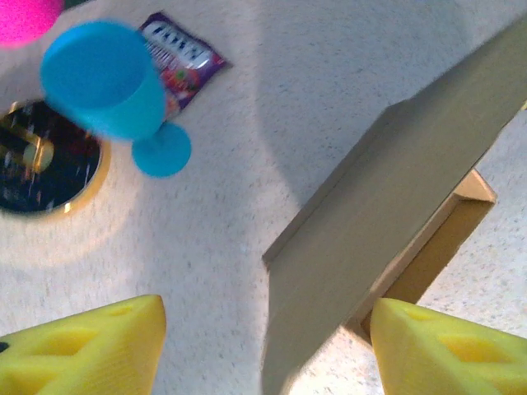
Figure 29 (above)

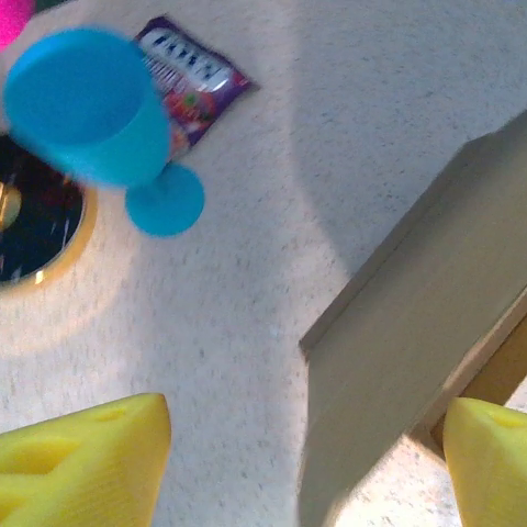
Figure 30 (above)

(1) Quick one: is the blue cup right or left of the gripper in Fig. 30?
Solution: left
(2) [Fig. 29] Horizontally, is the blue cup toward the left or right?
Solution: left
